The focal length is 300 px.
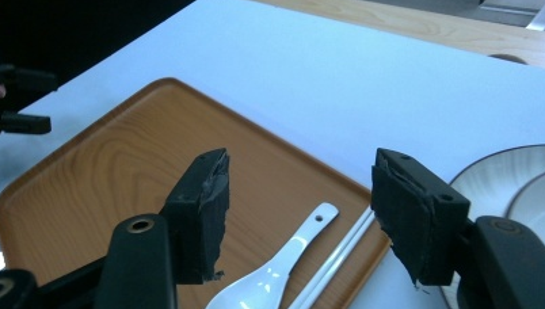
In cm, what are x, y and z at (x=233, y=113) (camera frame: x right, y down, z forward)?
(-4.5, -4.8, 34.3)

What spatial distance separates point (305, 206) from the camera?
25.7cm

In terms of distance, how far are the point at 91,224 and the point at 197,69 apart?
0.832ft

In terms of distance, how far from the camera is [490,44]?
362mm

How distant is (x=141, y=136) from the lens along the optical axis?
371 millimetres

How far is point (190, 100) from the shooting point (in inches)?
15.46

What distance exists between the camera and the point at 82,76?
1.688ft

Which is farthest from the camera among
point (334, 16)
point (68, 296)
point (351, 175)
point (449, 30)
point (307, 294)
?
point (334, 16)

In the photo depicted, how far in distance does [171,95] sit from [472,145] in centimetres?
36.1

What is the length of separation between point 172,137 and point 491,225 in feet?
1.11

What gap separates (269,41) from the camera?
444mm

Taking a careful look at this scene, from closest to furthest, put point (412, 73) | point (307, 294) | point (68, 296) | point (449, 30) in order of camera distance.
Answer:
point (68, 296) < point (307, 294) < point (412, 73) < point (449, 30)

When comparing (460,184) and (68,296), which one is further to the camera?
(460,184)

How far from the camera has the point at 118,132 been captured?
38.8cm

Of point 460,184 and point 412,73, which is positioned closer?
point 460,184

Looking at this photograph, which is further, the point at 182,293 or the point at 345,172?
the point at 345,172

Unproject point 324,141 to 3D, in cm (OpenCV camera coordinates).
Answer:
(5.4, -1.3, 30.2)

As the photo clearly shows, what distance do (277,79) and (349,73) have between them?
0.298 ft

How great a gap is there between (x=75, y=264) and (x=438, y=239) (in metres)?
0.32

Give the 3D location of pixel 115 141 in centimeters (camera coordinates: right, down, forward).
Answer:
(-19.9, -1.6, 37.6)

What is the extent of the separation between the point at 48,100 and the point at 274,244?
18.71 inches

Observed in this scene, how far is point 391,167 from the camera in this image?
0.297ft

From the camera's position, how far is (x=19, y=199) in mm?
352
